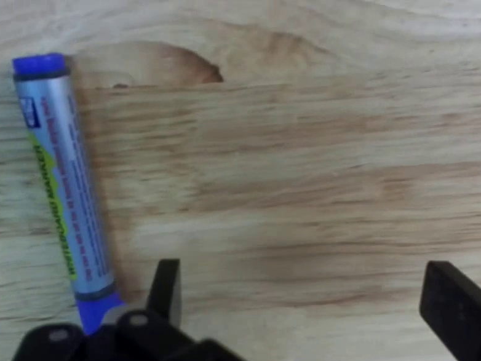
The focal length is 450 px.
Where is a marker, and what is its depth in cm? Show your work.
Position in the image: (66, 190)
Endpoints: (47, 196), (92, 186)
Apparent span = sqrt((92 - 47)^2 + (196 - 186)^2) = 46 px
Actual span: about 1.6 cm
Distance = focal length * actual span / apparent span = 450 * 1.6 / 46 = 15.7 cm
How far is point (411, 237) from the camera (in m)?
0.20
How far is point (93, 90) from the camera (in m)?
0.17
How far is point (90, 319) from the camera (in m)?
0.19
